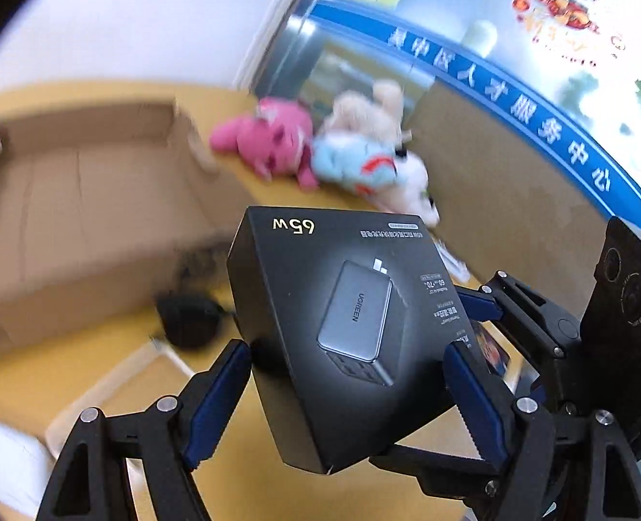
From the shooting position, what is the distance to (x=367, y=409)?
0.298ft

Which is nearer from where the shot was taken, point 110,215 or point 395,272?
point 395,272

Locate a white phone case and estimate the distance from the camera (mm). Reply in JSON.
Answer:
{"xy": [117, 391], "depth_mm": 185}

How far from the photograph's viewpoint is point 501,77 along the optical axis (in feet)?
1.588

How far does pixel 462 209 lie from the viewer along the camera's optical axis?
0.641 metres

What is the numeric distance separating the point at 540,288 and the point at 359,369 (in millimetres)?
665

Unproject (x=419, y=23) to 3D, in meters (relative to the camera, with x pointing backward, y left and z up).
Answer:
(-0.564, -0.242, 0.623)

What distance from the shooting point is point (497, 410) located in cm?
6.4

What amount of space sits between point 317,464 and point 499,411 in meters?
0.059

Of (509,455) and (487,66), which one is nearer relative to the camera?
(509,455)

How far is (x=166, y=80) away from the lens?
0.723 metres

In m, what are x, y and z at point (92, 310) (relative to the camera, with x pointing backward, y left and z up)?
(-0.195, 0.194, -0.041)

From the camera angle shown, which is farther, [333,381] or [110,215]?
[110,215]

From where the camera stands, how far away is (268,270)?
0.342ft

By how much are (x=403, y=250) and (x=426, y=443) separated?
261 mm

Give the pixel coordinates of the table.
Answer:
[15, 381]

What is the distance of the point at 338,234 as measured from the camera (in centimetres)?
12.3

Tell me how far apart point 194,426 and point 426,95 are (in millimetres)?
775

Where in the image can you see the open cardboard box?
[78, 197]

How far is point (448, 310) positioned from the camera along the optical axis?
0.126m
